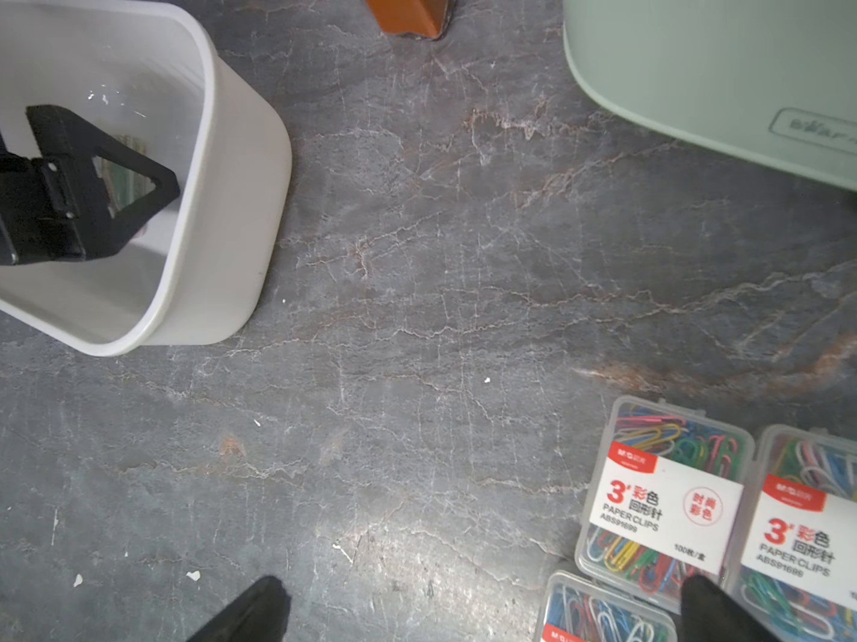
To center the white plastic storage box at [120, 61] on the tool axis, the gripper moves 24.0 cm left and 13.3 cm up.
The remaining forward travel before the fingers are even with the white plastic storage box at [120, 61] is 25.2 cm.
